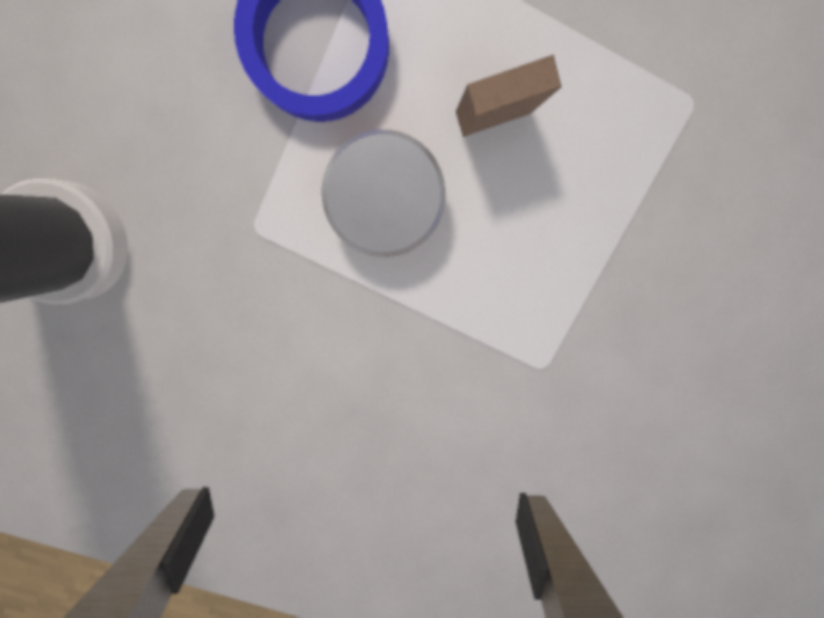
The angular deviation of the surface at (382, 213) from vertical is 90°.
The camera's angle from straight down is 11°.
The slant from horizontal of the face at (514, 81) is 0°.
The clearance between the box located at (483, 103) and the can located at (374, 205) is 0.028 metres.
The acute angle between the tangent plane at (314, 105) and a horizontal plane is 3°.
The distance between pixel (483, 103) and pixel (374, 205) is 0.094 metres.
